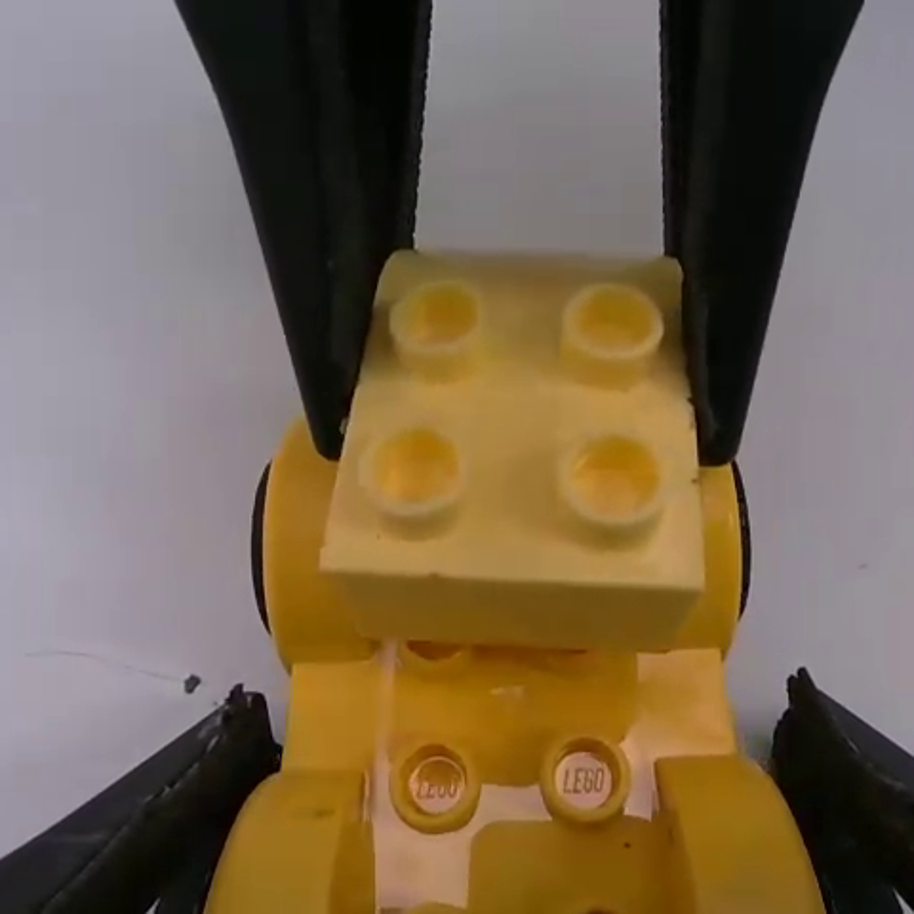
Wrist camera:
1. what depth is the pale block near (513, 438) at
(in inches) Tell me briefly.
The pale block near (513, 438) has a depth from the camera of 2.9 in.
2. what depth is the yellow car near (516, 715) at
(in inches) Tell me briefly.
The yellow car near (516, 715) has a depth from the camera of 3.4 in.
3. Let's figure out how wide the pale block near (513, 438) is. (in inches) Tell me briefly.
Side to side, the width of the pale block near (513, 438) is about 1.3 in.
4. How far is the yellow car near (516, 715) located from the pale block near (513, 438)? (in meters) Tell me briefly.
The yellow car near (516, 715) and the pale block near (513, 438) are 0.034 m apart.
